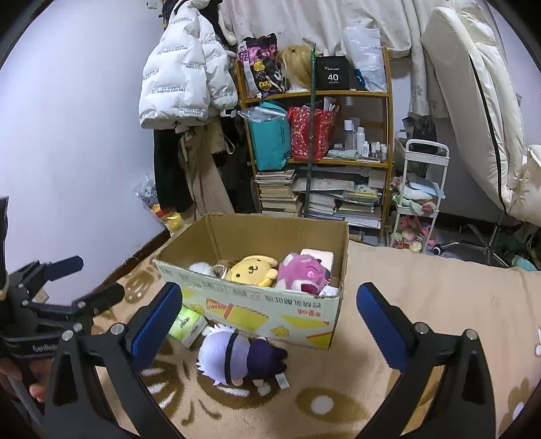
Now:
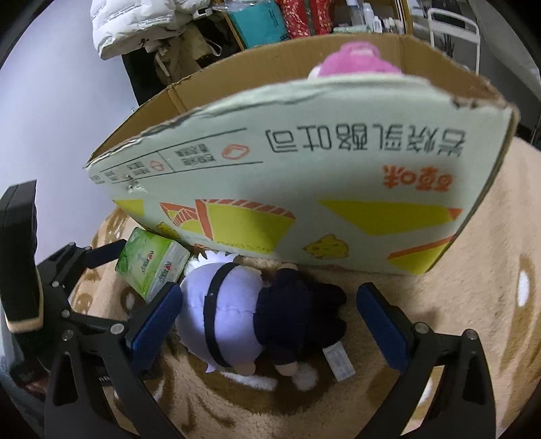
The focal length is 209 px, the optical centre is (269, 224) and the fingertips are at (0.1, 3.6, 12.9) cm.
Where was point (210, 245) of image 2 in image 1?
[222, 321]
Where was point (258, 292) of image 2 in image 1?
[249, 347]
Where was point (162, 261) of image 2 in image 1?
[194, 324]
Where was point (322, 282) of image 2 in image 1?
[277, 346]
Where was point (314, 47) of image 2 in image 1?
[295, 223]
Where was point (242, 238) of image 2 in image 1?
[242, 322]
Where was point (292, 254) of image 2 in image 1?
[264, 332]
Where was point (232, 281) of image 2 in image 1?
[239, 341]
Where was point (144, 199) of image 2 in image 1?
[196, 292]
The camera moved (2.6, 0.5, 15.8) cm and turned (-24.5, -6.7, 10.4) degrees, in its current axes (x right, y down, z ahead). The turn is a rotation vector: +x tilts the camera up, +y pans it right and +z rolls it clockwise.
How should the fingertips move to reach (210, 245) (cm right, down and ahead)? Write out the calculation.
Match in image 1: (222, 321)
Lens distortion: small
Without the rotation = (222, 321) rotated by (24.5, 6.7, -10.4) degrees = (259, 229)
Disparity in x = 259 − 210 = 49 px
Pixels from centre = 259 − 269 = -10 px
Depth = (focal length × move right − pixels from centre × move ahead) ÷ disparity = (209 × 2.6 − (-10) × 15.8) ÷ 49 = (543.4 − (-158)) ÷ 49 = 701.4 ÷ 49 = 14.3 cm
Right of the camera ≈ -4.2 cm
Down from the camera ≈ 1.5 cm
From the fingertips = (right, down, depth) − fingertips = (-4.2, 1.5, 14.3) − (0.1, 3.6, 12.9) = (-4.3, -2.1, 1.4) cm
Would the fingertips close on that exact spot? no
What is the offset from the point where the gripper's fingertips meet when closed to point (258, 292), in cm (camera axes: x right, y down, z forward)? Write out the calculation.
Match in image 1: (249, 347)
Lens distortion: too large to triangulate
Estimated depth ≈ 11.2 cm
Right of the camera ≈ -0.6 cm
Down from the camera ≈ 3.8 cm
From the fingertips = (right, down, depth) − fingertips = (-0.6, 3.8, 11.2) − (0.1, 3.6, 12.9) = (-0.7, 0.2, -1.7) cm
Would the fingertips close on that exact spot? yes
